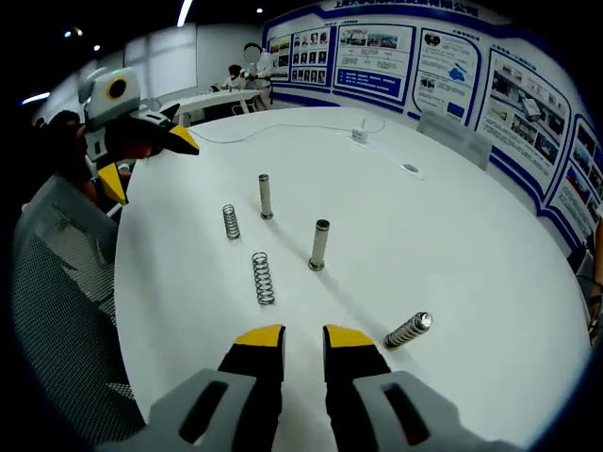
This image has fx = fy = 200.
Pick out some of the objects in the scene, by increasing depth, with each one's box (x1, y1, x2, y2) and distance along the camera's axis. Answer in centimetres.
- metal pin: [383, 312, 432, 349], 10.5 cm
- metal spring: [252, 251, 275, 305], 17.7 cm
- metal pin: [308, 219, 330, 271], 19.2 cm
- metal spring: [222, 204, 240, 240], 23.3 cm
- white desk: [115, 108, 590, 451], 23.7 cm
- metal pin: [258, 174, 273, 219], 24.3 cm
- white power adapter: [350, 119, 367, 144], 47.1 cm
- white desk: [162, 89, 260, 125], 149.6 cm

